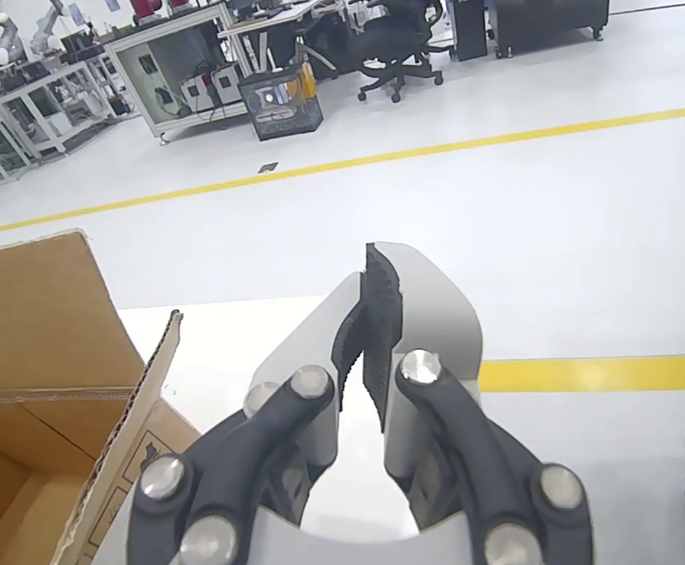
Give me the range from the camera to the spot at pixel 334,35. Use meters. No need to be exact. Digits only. 3.5
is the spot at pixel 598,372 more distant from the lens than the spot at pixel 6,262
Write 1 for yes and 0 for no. 1
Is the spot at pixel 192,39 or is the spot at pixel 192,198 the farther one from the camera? spot at pixel 192,39
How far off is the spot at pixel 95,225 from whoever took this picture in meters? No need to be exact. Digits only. 2.7
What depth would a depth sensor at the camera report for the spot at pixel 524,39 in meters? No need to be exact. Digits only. 2.8
